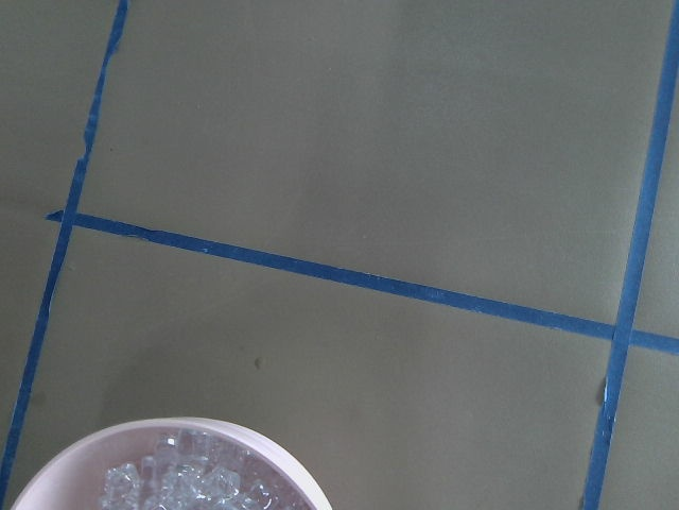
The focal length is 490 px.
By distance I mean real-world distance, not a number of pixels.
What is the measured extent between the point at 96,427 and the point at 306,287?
0.187m

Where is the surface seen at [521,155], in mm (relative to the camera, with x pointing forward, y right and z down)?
(337, 124, -67)

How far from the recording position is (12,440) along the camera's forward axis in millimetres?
367

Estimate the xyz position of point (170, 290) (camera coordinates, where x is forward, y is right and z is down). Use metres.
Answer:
(0.361, -0.125, 0.027)

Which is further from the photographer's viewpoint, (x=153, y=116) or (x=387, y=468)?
(x=153, y=116)

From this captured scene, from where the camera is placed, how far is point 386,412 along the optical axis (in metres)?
0.334

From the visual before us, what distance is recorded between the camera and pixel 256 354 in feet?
1.144

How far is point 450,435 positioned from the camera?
1.076ft

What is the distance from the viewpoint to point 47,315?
37.1cm

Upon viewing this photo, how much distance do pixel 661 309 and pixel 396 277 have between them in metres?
0.172

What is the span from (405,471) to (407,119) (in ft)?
0.794

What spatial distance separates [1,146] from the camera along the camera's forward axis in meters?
0.388

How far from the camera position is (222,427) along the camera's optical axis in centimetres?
26.4

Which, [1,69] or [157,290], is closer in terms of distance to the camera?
[157,290]

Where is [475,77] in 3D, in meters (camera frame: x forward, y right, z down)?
(0.345, 0.095, -0.124)

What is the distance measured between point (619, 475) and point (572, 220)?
16.7cm

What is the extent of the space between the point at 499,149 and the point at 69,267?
12.90 inches

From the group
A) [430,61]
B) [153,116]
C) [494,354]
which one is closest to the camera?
[494,354]

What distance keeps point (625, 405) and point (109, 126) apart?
0.416 metres

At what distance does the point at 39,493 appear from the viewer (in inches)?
10.57

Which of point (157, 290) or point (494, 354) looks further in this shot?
point (157, 290)

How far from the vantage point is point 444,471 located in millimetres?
326

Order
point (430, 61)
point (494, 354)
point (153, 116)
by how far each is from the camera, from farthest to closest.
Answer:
1. point (153, 116)
2. point (430, 61)
3. point (494, 354)
